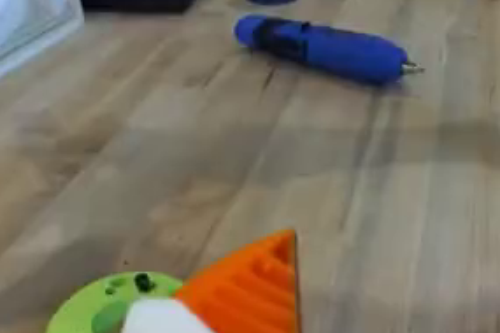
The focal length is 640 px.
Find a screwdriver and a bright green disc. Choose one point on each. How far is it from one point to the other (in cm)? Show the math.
Screwdriver: pixel (357, 56), depth ≈ 63.9 cm
Bright green disc: pixel (85, 328), depth ≈ 36.0 cm
Difference in the image plane ≈ 28.4 cm
Depth difference = 63.9 - 36.0 = 27.9 cm
Distance = √(difference in the image plane² + depth difference²) = √(28.4² + 27.9²) = 39.8 cm
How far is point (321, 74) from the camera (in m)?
0.677
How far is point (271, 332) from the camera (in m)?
0.128
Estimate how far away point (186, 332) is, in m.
0.121
